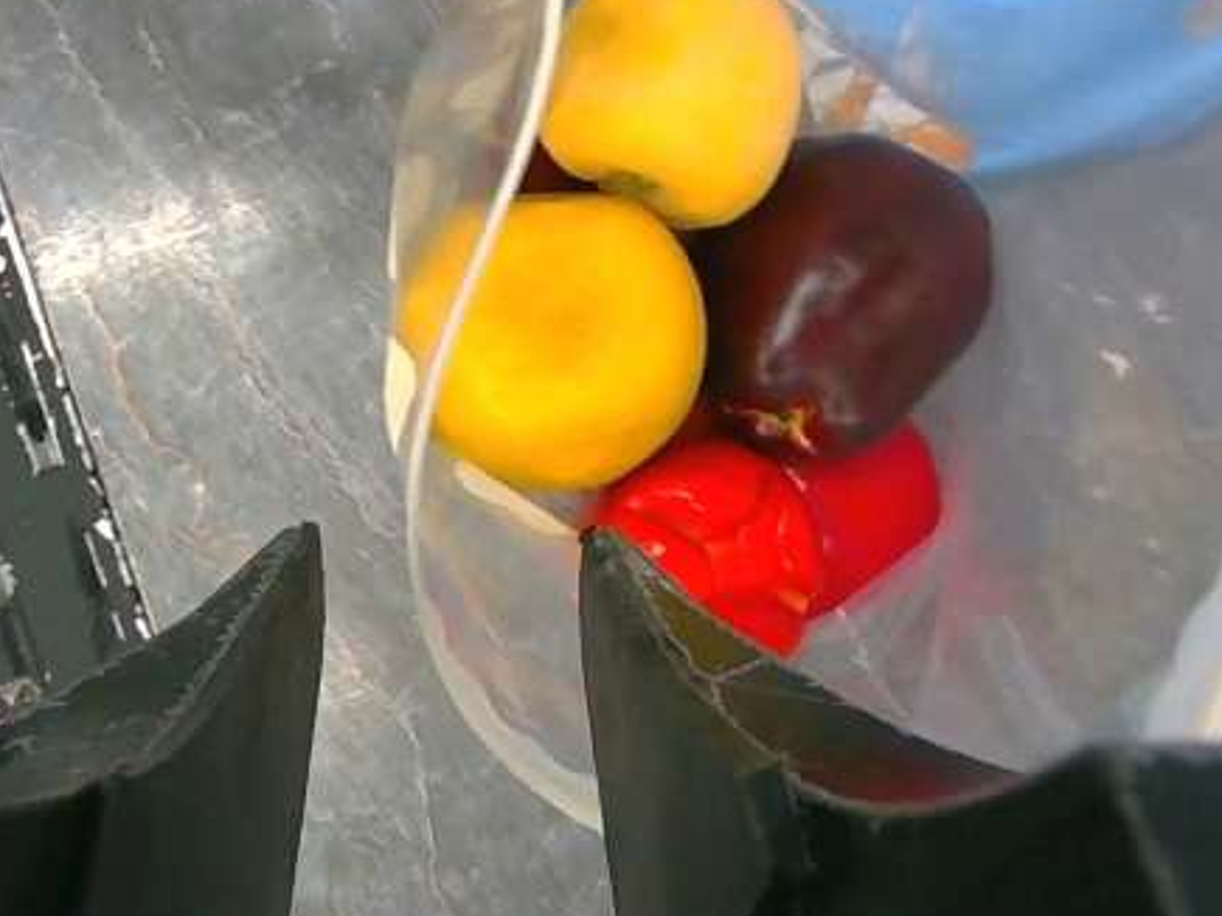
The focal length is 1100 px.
### need width of the dark maroon fruit at (846,288)
Use centimeters. Roughly is fine. Just the number.
8

### I'd like to know the distance between the red fruit at (717,512) and the yellow fruit at (672,110). Use centimeters. Roughly is fine. Just the number.
9

